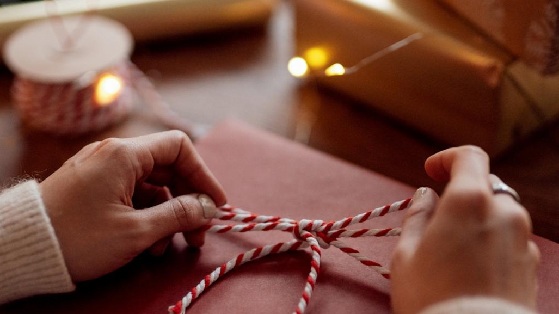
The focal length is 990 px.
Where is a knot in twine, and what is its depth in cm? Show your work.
Pixel: (302, 240)
Endpoints: (168, 308), (410, 200)
Apparent span = √((410 - 168)² + (308 - 200)²) = 265 px
Actual span ≈ 12.6 cm
Depth = focal length · actual span / apparent span = 990 · 12.6 / 265 = 47.1 cm
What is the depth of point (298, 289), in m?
0.457
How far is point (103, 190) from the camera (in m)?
0.454
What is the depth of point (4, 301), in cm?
45.3
